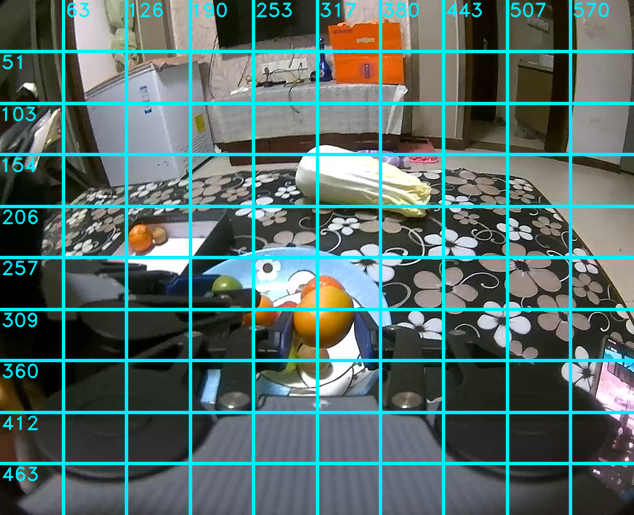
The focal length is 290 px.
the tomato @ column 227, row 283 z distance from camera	218mm
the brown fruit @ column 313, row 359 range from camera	213mm
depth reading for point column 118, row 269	171mm
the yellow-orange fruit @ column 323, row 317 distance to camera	131mm
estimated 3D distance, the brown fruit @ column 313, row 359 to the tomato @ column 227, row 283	88mm
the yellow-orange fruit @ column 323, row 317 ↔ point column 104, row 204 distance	726mm
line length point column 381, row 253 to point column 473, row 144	2244mm
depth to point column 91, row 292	117mm
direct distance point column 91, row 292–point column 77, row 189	1590mm
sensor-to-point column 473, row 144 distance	2082mm
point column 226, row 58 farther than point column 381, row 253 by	1507mm
